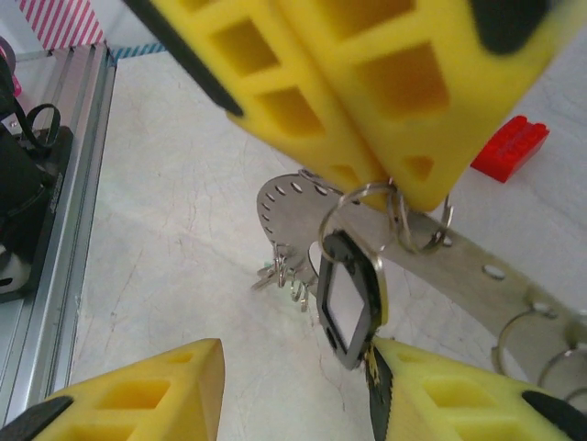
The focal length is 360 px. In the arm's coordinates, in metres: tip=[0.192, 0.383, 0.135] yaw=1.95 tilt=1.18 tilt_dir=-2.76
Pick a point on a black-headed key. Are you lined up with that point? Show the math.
Black-headed key: pixel (348, 299)
Where the gripper would land if it went straight down: below the picture
Gap right in the picture ≈ 0.013 m
Gap up in the picture ≈ 0.009 m
Picture right, in the arm's axes = (cos(yaw), sin(yaw)) = (cos(1.95), sin(1.95)) = (-0.370, 0.929)
Picture up, in the arm's axes = (-sin(yaw), cos(yaw)) = (-0.929, -0.370)
Move = gap right × picture right + gap up × picture up = 0.013 × (-0.370, 0.929) + 0.009 × (-0.929, -0.370) = (-0.013, 0.009) m
Goal = tip + move = (0.192, 0.383) + (-0.013, 0.009) = (0.179, 0.392) m
Distance to move = √((-0.013)² + 0.009²) = 0.016 m
Lined up (within 0.02 m)? 0.016 < 0.02, so yes
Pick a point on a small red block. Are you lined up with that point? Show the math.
Small red block: pixel (509, 146)
Where the gripper would land if it went straight down: below the picture
Gap right in the picture ≈ 0.176 m
Gap up in the picture ≈ 0.203 m
Picture right, in the arm's axes = (cos(yaw), sin(yaw)) = (cos(1.95), sin(1.95)) = (-0.370, 0.929)
Picture up, in the arm's axes = (-sin(yaw), cos(yaw)) = (-0.929, -0.370)
Move = gap right × picture right + gap up × picture up = 0.176 × (-0.370, 0.929) + 0.203 × (-0.929, -0.370) = (-0.254, 0.088) m
Goal = tip + move = (0.192, 0.383) + (-0.254, 0.088) = (-0.062, 0.471) m
Distance to move = √((-0.254)² + 0.088²) = 0.269 m
Lined up (within 0.02 m)? 0.269 ≥ 0.02, so no
